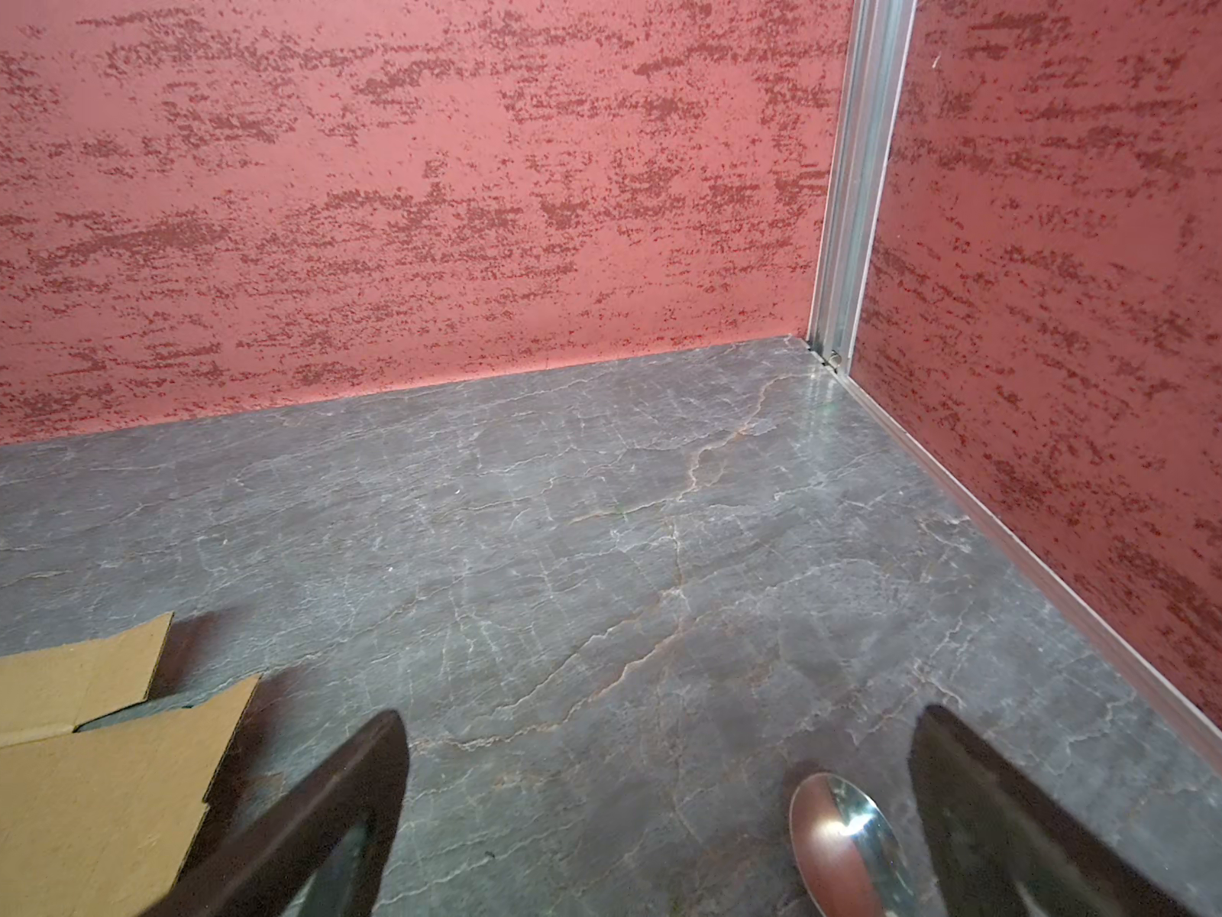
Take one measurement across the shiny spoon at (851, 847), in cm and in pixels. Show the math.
Real size ≈ 3.4 cm
Opposite edges: (797, 865), (893, 834)
Apparent size = √((893 − 797)² + (865 − 834)²) = 101 px
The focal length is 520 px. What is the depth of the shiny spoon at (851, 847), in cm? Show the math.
Distance from the camera = focal length × real size ÷ apparent size = 520 × 3.4 ÷ 101 = 17.5 cm
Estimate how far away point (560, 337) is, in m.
0.472
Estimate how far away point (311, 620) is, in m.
0.258
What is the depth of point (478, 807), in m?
0.191
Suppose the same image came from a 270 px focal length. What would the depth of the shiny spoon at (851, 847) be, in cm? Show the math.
Distance from the camera = focal length × real size ÷ apparent size = 270 × 3.4 ÷ 101 = 9.1 cm
